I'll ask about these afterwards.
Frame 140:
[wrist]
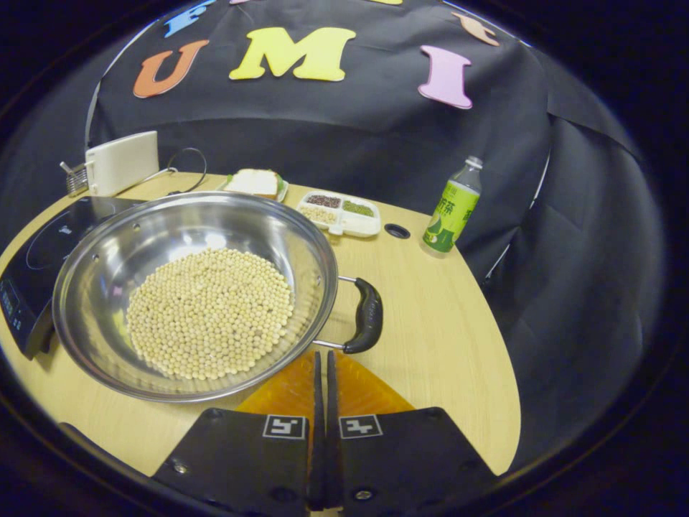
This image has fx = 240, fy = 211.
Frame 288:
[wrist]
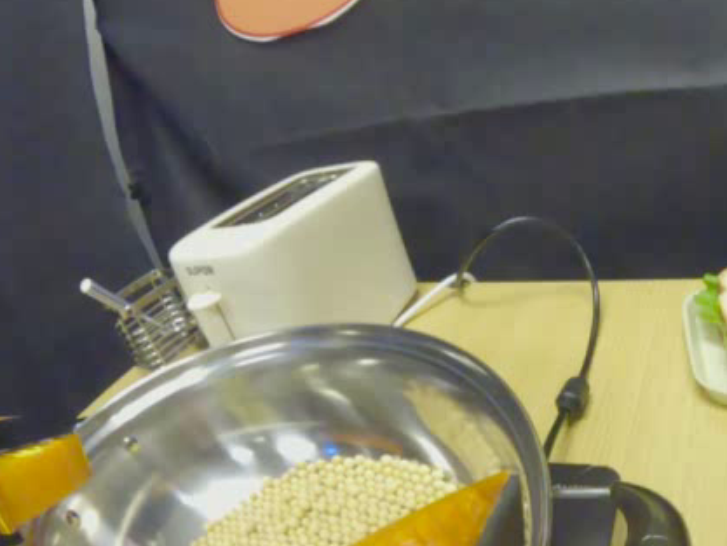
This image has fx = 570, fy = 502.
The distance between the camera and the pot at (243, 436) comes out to 31cm.
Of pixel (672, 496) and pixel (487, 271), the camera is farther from pixel (487, 271).
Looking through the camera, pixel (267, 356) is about 31cm away.
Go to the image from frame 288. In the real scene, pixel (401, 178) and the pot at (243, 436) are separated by 47cm, point to point.
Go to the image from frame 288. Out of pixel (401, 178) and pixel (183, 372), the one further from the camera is pixel (401, 178).
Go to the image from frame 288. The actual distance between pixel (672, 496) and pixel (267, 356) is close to 25cm.
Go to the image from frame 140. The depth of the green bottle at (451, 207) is 35cm.
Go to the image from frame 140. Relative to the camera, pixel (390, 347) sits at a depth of 22cm.
